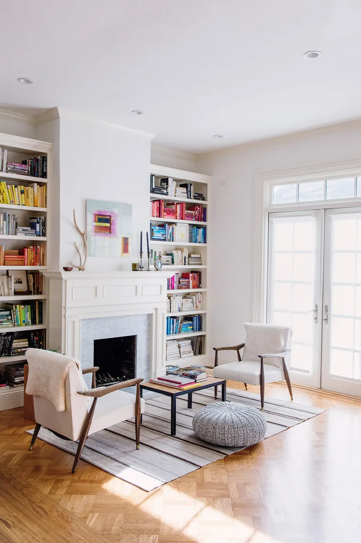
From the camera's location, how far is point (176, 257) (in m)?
6.37

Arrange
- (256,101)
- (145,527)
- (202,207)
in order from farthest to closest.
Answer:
(202,207) > (256,101) > (145,527)

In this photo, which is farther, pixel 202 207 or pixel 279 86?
pixel 202 207

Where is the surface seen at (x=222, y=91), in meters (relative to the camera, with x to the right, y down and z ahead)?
(0.39, -1.67, 4.30)

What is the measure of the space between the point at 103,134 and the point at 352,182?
9.52 ft

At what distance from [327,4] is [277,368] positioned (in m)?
3.39

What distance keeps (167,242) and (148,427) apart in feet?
8.80

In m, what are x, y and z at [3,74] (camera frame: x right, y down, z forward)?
(-1.51, -1.67, 3.92)

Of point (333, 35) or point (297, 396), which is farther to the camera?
point (297, 396)

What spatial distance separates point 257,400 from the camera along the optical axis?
5004 mm

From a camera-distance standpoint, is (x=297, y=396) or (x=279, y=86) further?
(x=297, y=396)

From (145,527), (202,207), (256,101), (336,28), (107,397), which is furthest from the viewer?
(202,207)

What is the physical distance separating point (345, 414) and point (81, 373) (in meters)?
2.79

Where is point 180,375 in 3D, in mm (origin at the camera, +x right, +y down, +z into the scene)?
(-2, 1009, 4500)

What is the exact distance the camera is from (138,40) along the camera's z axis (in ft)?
10.8

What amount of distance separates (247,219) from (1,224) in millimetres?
3148

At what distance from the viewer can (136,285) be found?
5266mm

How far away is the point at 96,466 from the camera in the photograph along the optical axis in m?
3.37

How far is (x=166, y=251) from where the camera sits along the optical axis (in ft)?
21.2

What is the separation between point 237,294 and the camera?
6371 millimetres

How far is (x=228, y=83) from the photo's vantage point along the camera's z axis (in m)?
4.09

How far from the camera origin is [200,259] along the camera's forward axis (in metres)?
6.78

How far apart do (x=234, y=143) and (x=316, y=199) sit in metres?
1.37
